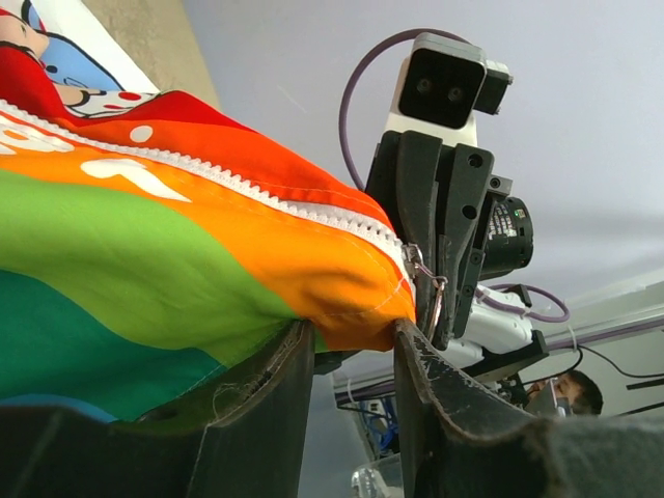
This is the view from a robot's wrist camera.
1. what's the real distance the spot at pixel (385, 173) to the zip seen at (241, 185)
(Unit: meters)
0.112 metres
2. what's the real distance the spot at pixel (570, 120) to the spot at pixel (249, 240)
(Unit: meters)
0.714 metres
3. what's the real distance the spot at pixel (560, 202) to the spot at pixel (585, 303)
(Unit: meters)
0.204 metres
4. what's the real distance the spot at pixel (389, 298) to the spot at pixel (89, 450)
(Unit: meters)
0.103 metres
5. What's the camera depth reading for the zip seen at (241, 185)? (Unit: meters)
0.140 metres
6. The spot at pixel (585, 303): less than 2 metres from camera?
yep
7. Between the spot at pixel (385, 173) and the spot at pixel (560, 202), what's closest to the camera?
the spot at pixel (385, 173)
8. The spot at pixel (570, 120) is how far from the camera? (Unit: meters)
0.676 metres
